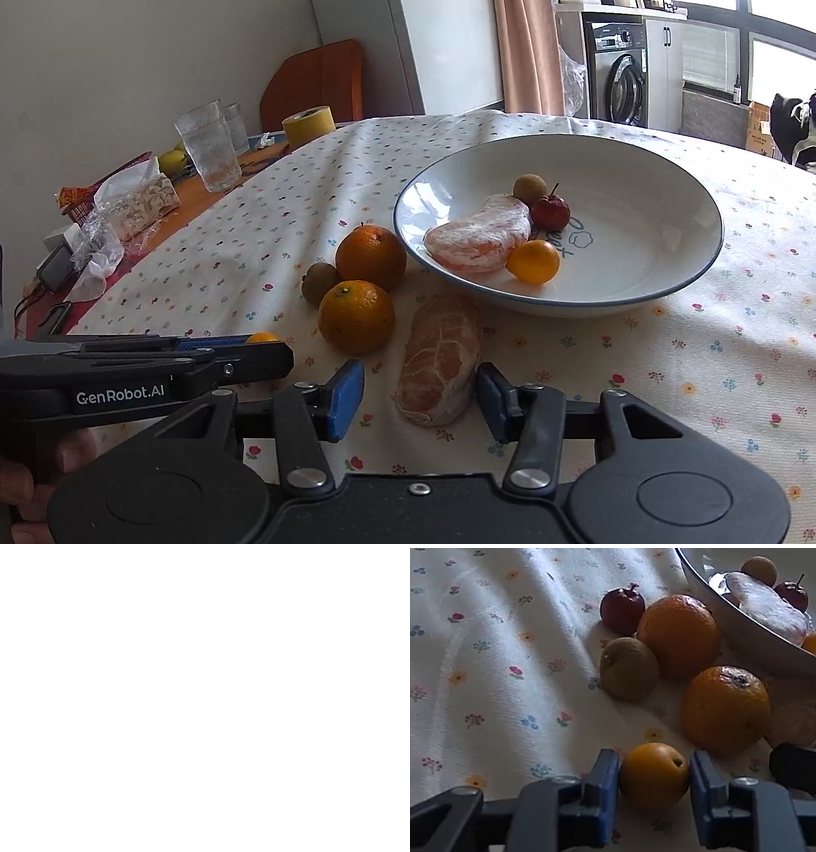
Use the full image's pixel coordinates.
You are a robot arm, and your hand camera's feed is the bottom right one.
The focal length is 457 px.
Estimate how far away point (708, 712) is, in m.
0.181
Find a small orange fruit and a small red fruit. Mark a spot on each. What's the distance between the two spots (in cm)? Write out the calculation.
Small orange fruit: at (654, 775), depth ≈ 14.3 cm
Small red fruit: at (622, 609), depth ≈ 23.6 cm
Gap in the image plane ≈ 6.4 cm
Depth gap = 23.6 - 14.3 = 9.3 cm
Straight-line distance = √(gap in the image plane² + depth gap²) = √(6.4² + 9.3²) = 11.3 cm
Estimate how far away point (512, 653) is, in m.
0.197
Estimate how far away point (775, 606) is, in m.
0.262
